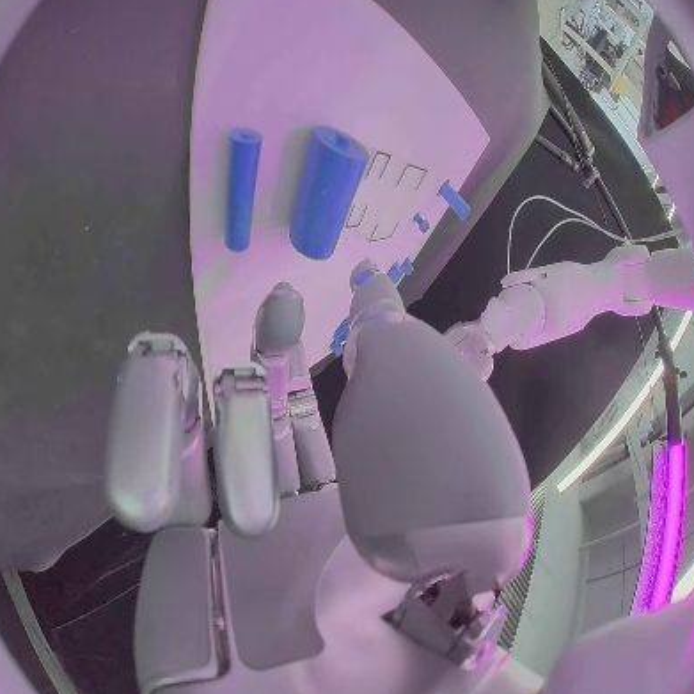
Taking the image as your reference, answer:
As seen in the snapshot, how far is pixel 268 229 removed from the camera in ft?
0.464

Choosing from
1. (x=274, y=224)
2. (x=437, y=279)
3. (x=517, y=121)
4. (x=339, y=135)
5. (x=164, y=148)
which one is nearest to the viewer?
(x=164, y=148)

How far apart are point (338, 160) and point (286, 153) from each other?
0.096 ft

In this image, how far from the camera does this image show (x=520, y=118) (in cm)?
29.7

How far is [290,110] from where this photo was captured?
9.3 cm

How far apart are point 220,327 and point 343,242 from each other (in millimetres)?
122

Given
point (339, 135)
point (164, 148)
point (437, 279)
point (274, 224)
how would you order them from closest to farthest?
point (164, 148)
point (339, 135)
point (274, 224)
point (437, 279)

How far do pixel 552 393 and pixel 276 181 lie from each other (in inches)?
41.86

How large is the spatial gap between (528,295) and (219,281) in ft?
1.374

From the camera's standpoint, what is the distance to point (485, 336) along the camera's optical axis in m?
0.375

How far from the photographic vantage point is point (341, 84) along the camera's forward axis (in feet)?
0.322

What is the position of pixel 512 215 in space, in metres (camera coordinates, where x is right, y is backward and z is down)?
(0.506, -0.588, -0.320)

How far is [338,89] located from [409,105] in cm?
7.2

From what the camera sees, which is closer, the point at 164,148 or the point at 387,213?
the point at 164,148

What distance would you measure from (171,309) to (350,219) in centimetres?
13.7

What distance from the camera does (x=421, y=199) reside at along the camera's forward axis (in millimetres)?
255

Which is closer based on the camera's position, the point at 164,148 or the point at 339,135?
the point at 164,148

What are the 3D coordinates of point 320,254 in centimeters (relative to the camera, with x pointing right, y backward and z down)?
(-1.7, -15.0, -4.8)

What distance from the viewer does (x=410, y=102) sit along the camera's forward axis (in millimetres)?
137

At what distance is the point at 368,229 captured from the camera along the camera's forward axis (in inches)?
7.75

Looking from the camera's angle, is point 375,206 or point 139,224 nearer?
point 139,224

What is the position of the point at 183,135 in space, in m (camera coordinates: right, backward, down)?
(-0.067, -0.070, -0.070)

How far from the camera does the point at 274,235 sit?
148mm
